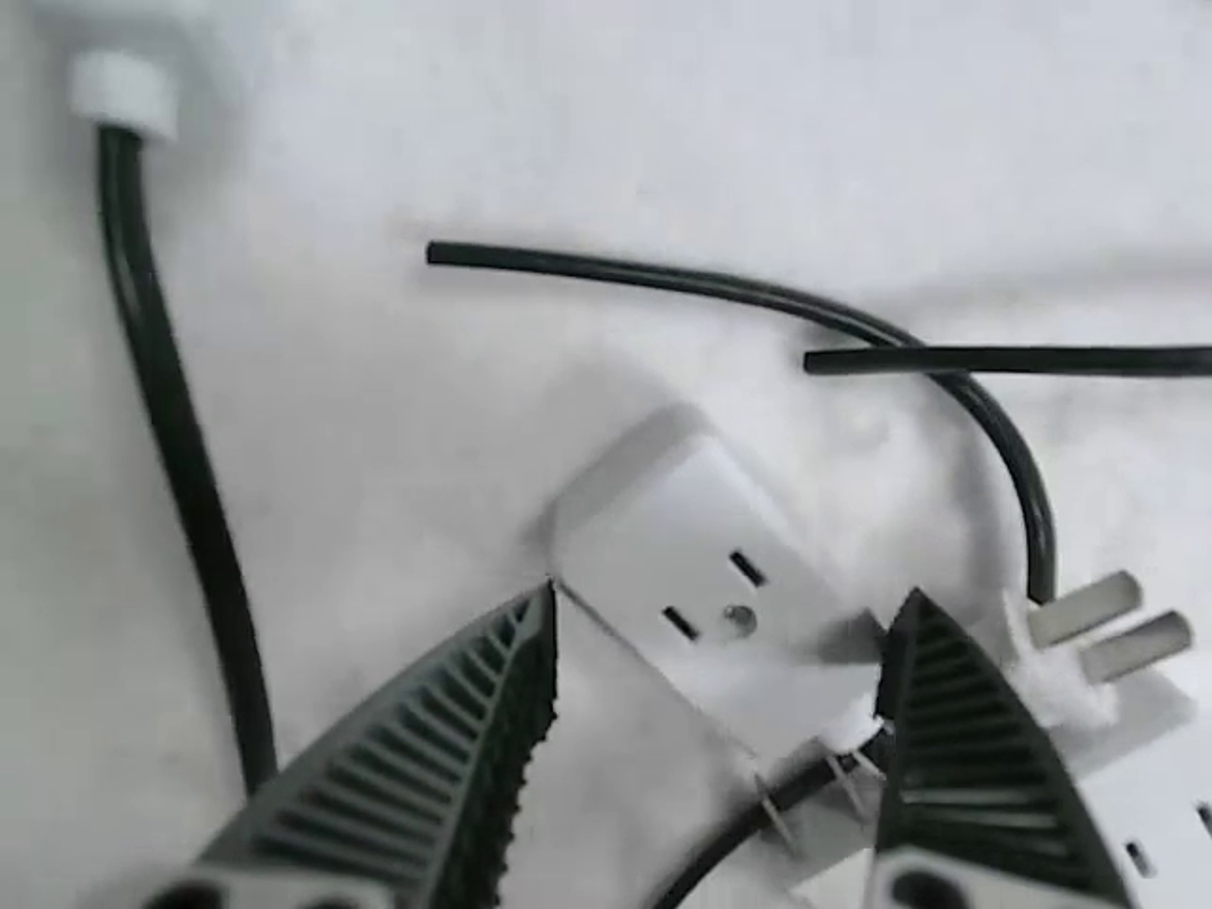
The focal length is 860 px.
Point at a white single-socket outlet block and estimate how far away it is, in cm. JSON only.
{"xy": [682, 557], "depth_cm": 12.2}
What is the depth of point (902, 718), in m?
0.10
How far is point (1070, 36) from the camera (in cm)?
9.9
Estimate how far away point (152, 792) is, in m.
0.14
